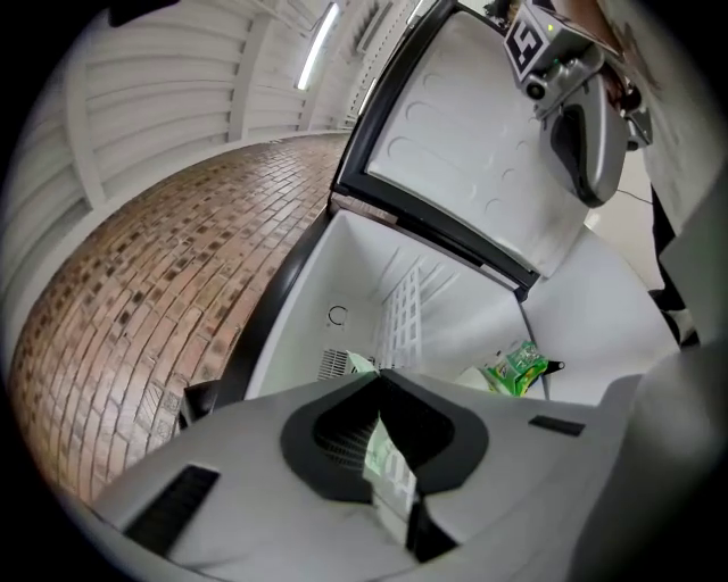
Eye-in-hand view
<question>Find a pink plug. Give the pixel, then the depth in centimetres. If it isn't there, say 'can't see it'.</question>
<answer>can't see it</answer>
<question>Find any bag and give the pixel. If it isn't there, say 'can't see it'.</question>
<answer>(x=518, y=370)</answer>
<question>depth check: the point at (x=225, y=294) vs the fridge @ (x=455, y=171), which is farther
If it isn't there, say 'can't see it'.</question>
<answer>Comparing the fridge @ (x=455, y=171) and the point at (x=225, y=294), the more distant object is the point at (x=225, y=294).</answer>
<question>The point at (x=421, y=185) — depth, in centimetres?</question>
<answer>Measured from the camera, the point at (x=421, y=185) is 21.5 centimeters away.</answer>
